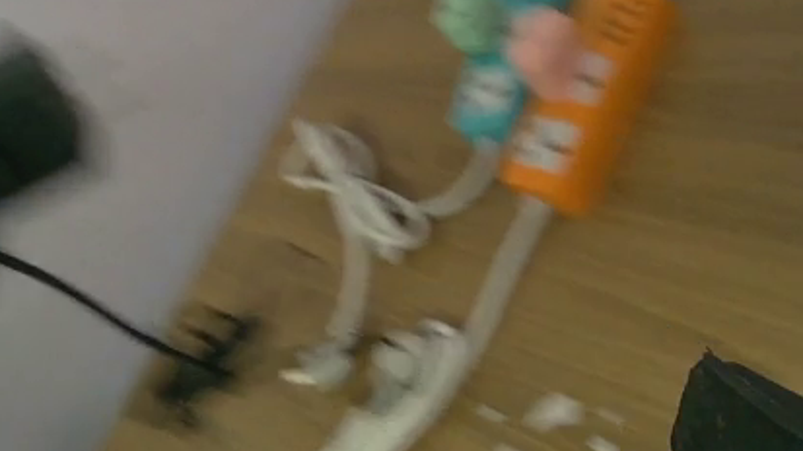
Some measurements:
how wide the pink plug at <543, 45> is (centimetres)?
4.4 centimeters
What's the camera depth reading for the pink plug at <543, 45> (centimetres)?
46.3 centimeters
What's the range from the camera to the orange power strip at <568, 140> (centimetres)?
46.4 centimeters
